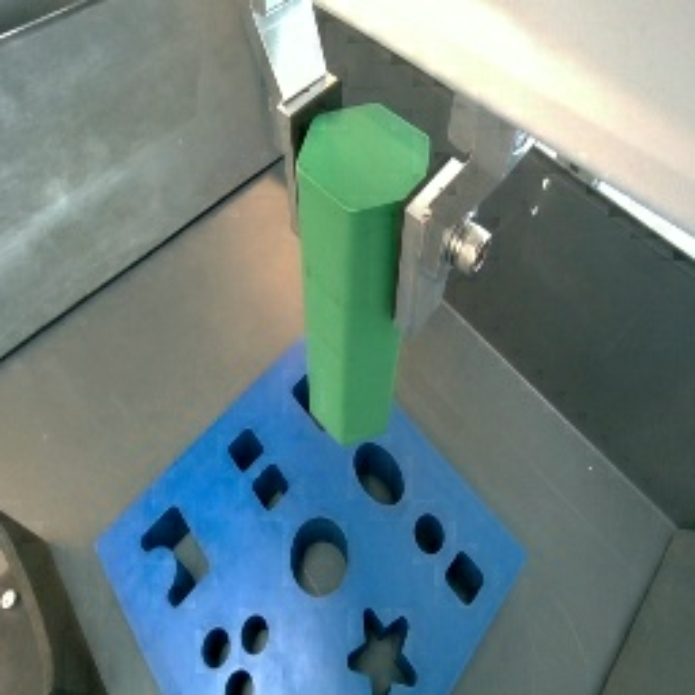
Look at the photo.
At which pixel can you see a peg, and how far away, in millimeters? 348,316, 134 millimeters
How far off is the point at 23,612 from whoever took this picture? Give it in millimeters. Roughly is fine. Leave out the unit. 335
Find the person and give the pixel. not in the image
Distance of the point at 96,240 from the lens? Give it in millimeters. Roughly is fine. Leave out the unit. 476
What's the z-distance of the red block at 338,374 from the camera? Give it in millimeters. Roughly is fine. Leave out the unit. red block not visible
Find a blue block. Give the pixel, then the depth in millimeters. 272,557, 311 millimeters
